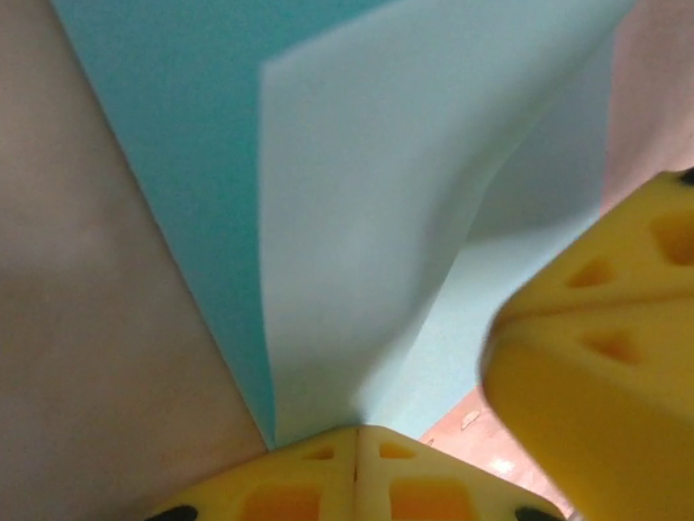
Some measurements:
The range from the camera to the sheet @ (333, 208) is 67 millimetres.
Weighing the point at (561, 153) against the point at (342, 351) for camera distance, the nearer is the point at (342, 351).
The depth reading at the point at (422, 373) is 99 millimetres.
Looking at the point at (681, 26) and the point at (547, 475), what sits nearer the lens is the point at (547, 475).
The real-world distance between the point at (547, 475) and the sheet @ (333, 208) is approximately 45 millimetres.
